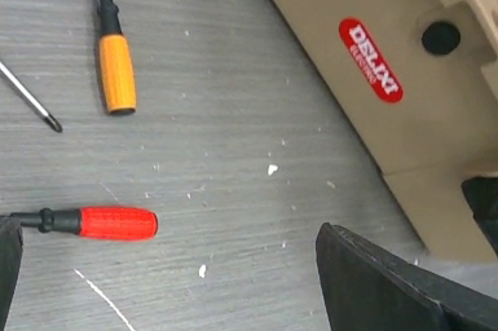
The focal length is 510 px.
Should the gripper head right in the camera's view if it wants to get sideways closer to the red handle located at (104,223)? Answer in JSON.
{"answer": "no"}
Which half of the frame is the worse place to drop a tool that must not touch the red handle, right or left? Answer in JSON.
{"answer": "left"}
